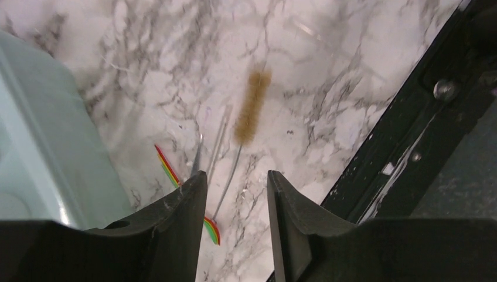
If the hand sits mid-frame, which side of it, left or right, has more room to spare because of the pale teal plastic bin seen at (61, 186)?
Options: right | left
right
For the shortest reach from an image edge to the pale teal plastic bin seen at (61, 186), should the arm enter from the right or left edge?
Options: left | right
left
